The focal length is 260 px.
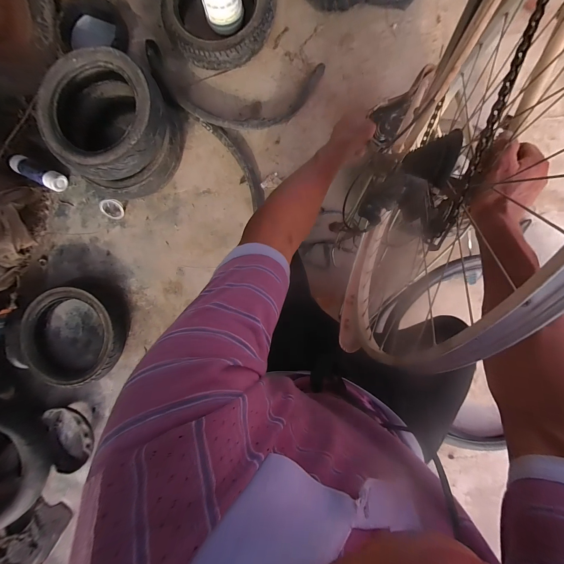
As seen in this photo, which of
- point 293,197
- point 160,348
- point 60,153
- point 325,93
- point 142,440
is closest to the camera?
point 142,440

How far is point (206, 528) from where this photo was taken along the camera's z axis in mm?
136

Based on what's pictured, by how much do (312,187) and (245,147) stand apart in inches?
24.47

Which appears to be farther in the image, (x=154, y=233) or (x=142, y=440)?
(x=154, y=233)

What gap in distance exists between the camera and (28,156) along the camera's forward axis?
89.2 centimetres

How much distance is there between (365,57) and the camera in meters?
0.859

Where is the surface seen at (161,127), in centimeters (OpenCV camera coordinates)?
(-37.1, -47.7, 78.8)

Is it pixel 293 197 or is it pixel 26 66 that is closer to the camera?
pixel 293 197

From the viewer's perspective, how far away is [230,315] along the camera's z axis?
0.773 feet

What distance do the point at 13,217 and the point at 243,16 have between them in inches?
40.66

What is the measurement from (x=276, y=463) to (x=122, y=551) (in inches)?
3.49

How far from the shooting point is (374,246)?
0.616 metres

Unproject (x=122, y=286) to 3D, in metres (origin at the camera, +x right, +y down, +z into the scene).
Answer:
(-0.581, 0.016, 0.930)

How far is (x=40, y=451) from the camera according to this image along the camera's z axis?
899mm

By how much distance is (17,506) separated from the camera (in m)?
0.896

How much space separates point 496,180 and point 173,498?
44.8 cm

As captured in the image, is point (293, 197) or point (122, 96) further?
point (122, 96)

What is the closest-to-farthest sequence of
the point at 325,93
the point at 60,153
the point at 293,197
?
the point at 293,197
the point at 60,153
the point at 325,93

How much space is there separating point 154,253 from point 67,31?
84.9 centimetres

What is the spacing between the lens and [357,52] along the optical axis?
869 mm

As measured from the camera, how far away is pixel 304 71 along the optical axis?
0.883m

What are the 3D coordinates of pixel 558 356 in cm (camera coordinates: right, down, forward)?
(26.9, 7.3, 24.9)

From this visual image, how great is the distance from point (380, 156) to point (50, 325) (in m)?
1.190
